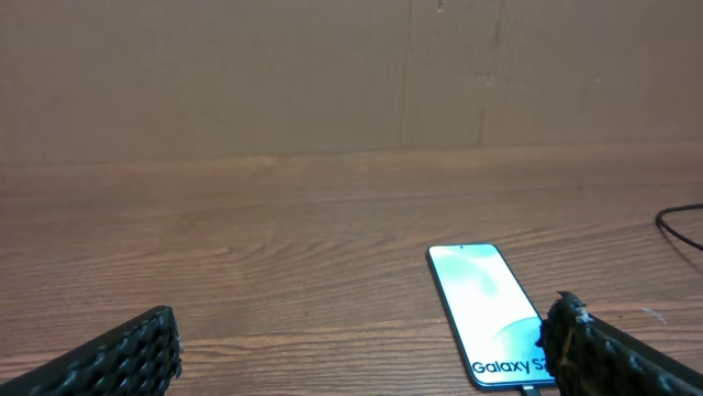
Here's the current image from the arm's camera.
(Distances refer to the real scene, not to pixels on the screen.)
Operator: Give an estimate of the distance between the point at column 194, row 68 and the point at column 290, row 306.
Robot: 0.409 m
Operator: How far off is the point at column 368, row 175 from whoever took this picture?
Robot: 0.546 m
Operator: Work out whether the point at column 194, row 68 or the point at column 609, row 114 is the more distant one.
Robot: the point at column 609, row 114
Operator: How far is the point at column 648, row 21 from where the picture was taken?
Robot: 0.576 m
Operator: Could you work out the distance between the point at column 368, row 175 and the point at column 515, row 105?
Robot: 0.298 m
